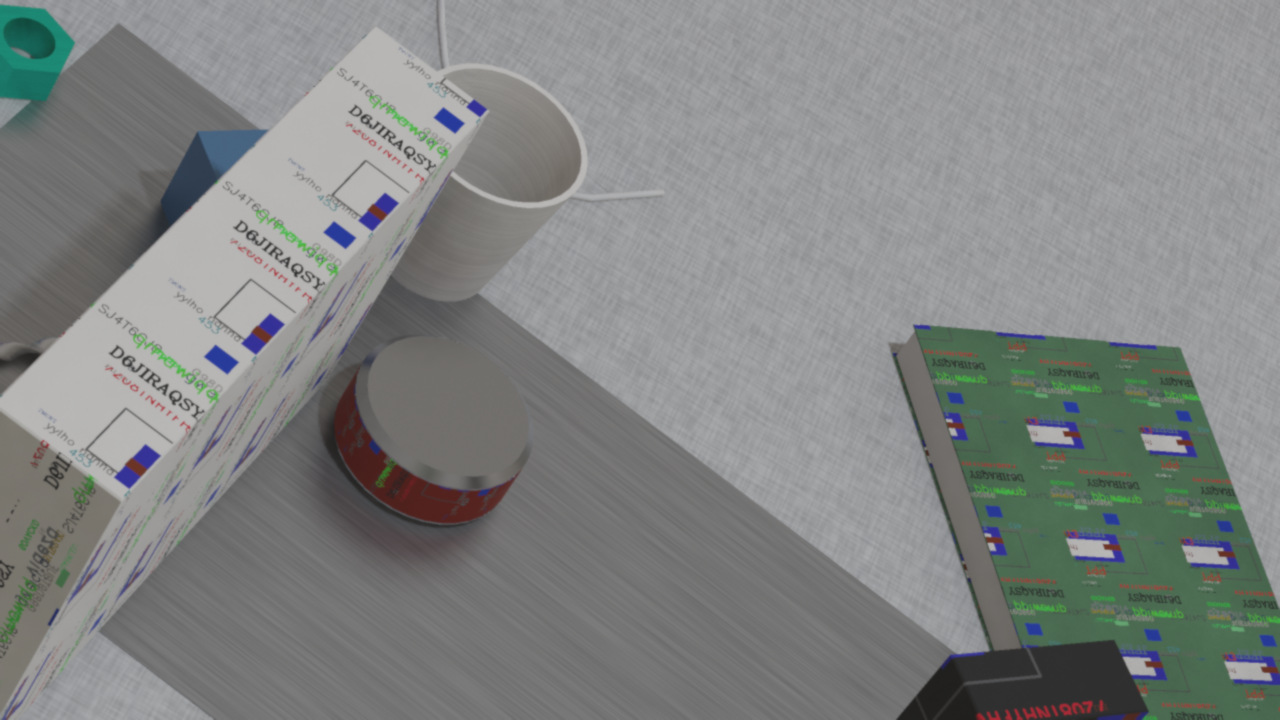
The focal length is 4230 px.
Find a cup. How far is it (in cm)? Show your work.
Position in the image: (505, 180)
Opposite edges: (471, 296), (522, 76)
Apparent size = sqrt((522 - 471)^2 + (296 - 76)^2) = 226 px
Actual size ≈ 10.4 cm
Depth = focal length * actual size / apparent size = 4230 * 10.4 / 226 = 194.7 cm
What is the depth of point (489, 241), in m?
1.911
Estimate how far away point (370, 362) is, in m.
1.863
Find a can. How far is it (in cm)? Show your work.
Position in the image: (433, 429)
Opposite edges: (354, 376), (512, 482)
Apparent size = sqrt((512 - 354)^2 + (482 - 376)^2) = 190 px
Actual size ≈ 8.3 cm
Depth = focal length * actual size / apparent size = 4230 * 8.3 / 190 = 184.8 cm
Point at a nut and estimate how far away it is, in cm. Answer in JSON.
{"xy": [36, 42], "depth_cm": 193.3}
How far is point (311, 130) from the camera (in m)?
1.708
